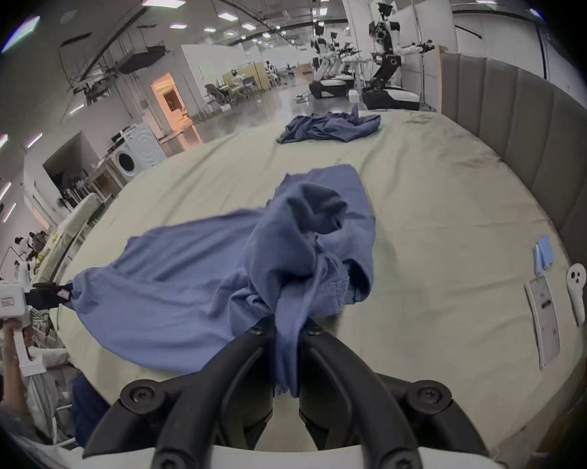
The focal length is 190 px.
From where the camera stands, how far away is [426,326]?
18.2cm

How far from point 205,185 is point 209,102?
22.669ft

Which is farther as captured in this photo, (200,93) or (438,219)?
(200,93)

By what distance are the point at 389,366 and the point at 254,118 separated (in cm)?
398.8

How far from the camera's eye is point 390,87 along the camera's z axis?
5.761 feet

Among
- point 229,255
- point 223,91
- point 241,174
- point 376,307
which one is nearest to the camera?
point 376,307

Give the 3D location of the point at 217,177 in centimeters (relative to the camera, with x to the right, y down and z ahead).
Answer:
(-23.9, -18.2, 55.4)

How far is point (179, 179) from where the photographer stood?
64.3 cm

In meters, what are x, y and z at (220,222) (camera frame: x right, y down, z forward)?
(-0.145, -0.024, 0.361)

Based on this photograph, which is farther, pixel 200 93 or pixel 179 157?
pixel 200 93

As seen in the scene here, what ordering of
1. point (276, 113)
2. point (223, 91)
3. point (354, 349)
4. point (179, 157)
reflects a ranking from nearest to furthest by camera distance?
point (354, 349)
point (179, 157)
point (276, 113)
point (223, 91)

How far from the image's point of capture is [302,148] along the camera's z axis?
1.818ft

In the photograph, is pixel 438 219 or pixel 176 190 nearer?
pixel 438 219

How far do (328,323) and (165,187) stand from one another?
0.763m

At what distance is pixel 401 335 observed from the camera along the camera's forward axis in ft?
0.608

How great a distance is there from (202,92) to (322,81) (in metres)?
4.800

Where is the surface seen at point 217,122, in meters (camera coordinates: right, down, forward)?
(-1.877, -2.831, 4.042)

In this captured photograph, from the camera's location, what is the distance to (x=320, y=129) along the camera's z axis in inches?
22.09

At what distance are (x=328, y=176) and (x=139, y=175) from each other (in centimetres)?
134.0

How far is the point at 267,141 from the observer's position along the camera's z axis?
66.4 cm

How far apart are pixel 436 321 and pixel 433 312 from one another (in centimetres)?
1.3

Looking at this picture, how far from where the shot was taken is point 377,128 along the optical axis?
21.84 inches

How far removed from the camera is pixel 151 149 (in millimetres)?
2250
